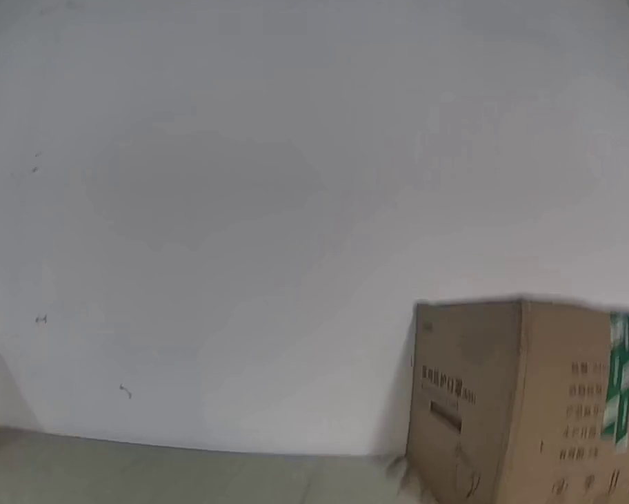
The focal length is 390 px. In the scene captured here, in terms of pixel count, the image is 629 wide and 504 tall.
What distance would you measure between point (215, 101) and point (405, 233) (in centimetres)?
77.3

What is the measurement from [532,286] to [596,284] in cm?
32.1

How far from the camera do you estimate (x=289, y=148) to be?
1271mm

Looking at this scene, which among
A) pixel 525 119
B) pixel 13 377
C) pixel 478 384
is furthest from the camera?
pixel 525 119

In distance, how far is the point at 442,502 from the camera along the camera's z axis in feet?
2.530

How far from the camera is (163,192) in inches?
48.08

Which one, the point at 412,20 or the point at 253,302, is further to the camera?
the point at 412,20

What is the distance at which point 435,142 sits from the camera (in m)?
1.306

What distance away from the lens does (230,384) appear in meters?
1.139

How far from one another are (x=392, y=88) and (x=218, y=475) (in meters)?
1.347

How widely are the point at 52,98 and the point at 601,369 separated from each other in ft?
6.118

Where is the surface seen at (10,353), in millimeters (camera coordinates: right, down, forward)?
(-1081, 297, 1090)

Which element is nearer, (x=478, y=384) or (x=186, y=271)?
(x=478, y=384)

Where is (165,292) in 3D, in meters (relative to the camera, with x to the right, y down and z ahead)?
(-0.467, 0.113, 1.172)

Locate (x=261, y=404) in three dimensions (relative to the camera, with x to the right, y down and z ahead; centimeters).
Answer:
(-16.6, 46.3, 113.5)

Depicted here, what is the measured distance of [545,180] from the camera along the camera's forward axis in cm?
131.1

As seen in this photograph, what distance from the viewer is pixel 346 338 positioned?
119.1cm

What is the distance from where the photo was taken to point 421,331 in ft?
3.799

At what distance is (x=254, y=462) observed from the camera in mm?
997

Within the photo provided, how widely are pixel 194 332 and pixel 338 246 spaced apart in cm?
51.9

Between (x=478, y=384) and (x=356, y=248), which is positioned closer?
(x=478, y=384)

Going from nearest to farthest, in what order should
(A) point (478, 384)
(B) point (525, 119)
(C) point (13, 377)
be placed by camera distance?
1. (A) point (478, 384)
2. (C) point (13, 377)
3. (B) point (525, 119)

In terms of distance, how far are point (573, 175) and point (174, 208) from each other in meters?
1.451
